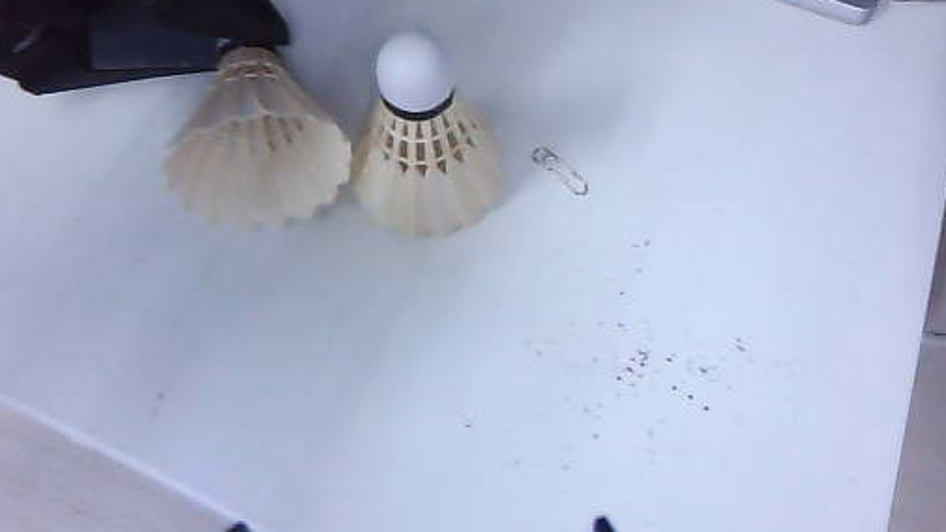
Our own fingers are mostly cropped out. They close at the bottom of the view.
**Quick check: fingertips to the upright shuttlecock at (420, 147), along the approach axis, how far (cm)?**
~20.5 centimeters

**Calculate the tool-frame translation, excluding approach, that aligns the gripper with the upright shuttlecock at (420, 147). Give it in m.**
left 0.028 meters, then down 0.061 meters

